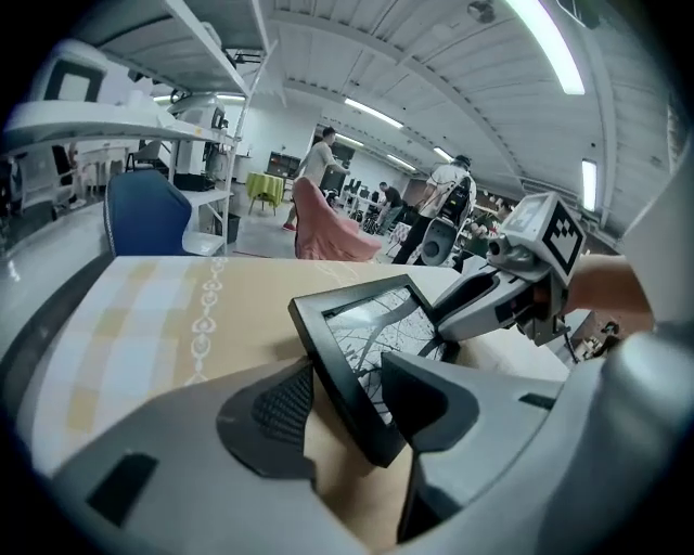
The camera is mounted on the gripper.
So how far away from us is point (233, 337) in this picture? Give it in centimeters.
about 10.9 centimeters
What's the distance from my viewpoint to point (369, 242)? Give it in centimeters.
about 111.8 centimeters
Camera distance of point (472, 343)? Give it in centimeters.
about 21.0 centimeters
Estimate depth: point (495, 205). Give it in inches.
about 112.2 inches
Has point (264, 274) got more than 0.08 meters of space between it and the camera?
yep
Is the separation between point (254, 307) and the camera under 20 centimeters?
yep
